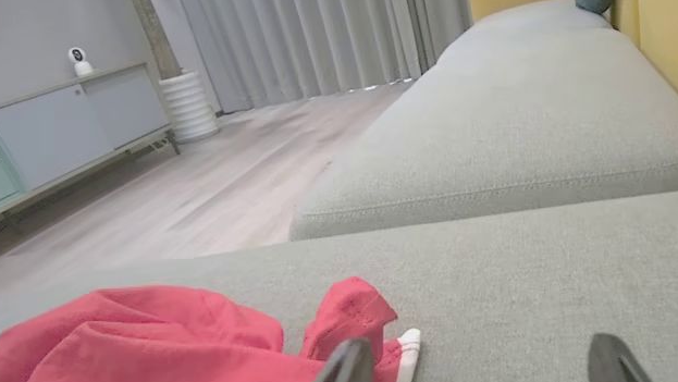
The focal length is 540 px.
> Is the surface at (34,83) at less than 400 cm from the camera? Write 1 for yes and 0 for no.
1
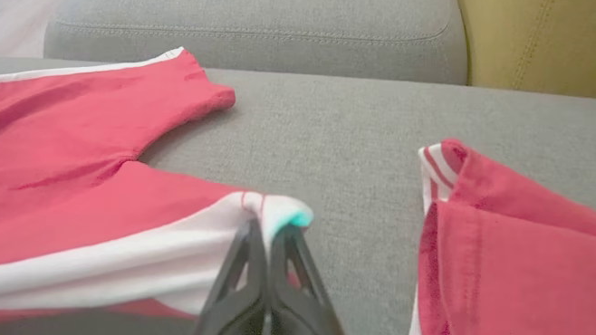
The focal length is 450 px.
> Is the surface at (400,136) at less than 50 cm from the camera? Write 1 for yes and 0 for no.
1
